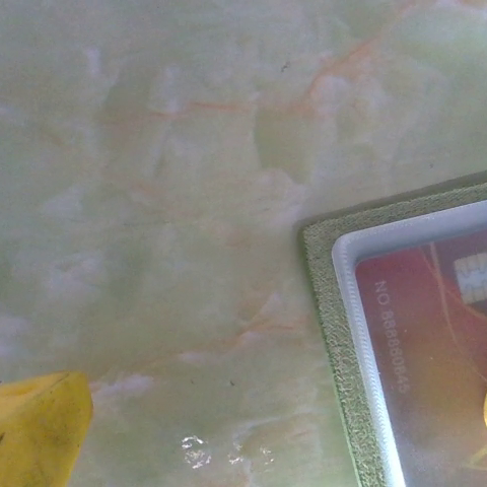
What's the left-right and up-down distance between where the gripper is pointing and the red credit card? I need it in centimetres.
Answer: 4.6 cm to the right, 0.9 cm up
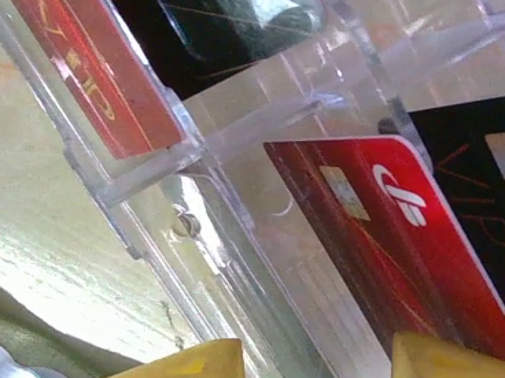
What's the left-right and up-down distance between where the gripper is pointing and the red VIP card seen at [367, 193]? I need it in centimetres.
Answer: 0.7 cm to the right, 3.1 cm up
